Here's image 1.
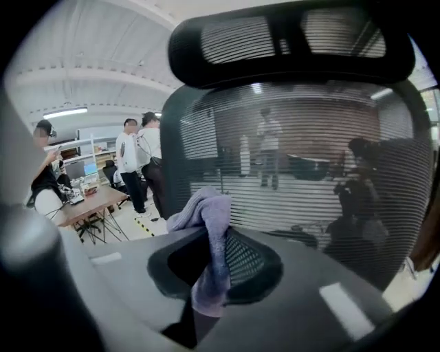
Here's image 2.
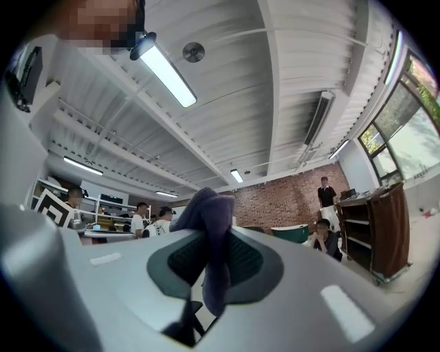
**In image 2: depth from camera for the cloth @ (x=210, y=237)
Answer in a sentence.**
I'd estimate 88 millimetres.

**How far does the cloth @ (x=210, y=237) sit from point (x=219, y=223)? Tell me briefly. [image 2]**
About 18 millimetres.

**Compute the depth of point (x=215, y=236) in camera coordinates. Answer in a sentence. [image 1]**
The depth is 84 millimetres.

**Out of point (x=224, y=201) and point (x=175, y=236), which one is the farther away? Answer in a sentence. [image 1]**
That would be point (x=224, y=201).

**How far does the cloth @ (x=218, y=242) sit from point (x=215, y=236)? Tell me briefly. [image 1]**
Approximately 7 millimetres.

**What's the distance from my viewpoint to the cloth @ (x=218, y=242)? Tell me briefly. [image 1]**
84 millimetres, roughly.

